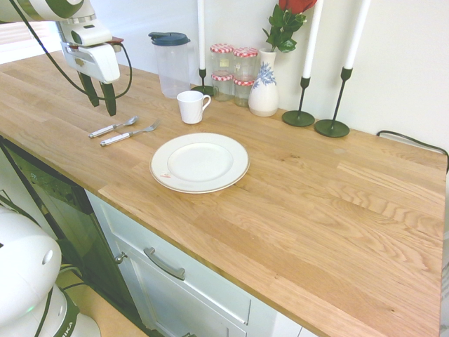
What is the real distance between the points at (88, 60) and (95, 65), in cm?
3.3
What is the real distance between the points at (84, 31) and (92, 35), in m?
0.02
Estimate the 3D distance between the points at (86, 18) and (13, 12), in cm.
13.1
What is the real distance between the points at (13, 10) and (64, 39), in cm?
11.5
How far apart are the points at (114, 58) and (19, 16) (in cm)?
16.6
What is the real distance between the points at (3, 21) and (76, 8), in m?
0.13
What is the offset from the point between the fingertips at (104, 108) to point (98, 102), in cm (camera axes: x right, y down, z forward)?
-2.5, -2.2, 2.4
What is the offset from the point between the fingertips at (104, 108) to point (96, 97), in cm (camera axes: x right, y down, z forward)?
-2.7, -3.3, 1.4
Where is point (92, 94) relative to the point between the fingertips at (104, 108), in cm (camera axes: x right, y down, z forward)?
-3.3, -3.8, 0.3
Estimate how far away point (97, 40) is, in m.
0.56
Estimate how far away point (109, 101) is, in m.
0.67
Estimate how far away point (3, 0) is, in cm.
45.7
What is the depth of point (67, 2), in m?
0.48
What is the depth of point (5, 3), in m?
0.46
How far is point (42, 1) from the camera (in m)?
0.46
